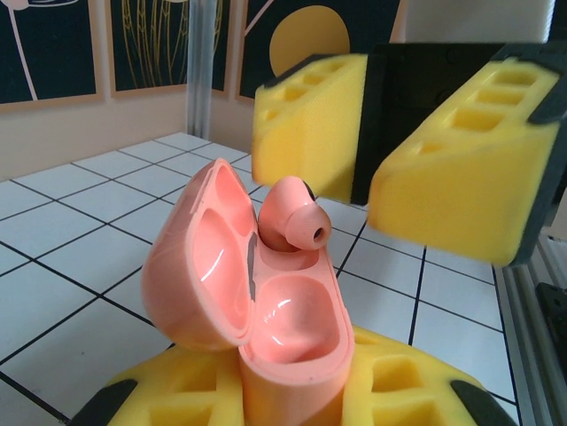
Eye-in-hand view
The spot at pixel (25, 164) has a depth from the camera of 54.0 cm.
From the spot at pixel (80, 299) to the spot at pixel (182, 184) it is 29.5 cm.
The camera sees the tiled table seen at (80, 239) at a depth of 42.9 cm.
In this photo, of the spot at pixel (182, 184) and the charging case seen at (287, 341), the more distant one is the spot at pixel (182, 184).
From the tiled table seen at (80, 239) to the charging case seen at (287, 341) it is 43.8 cm.
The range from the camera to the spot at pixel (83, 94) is 59.2 cm.
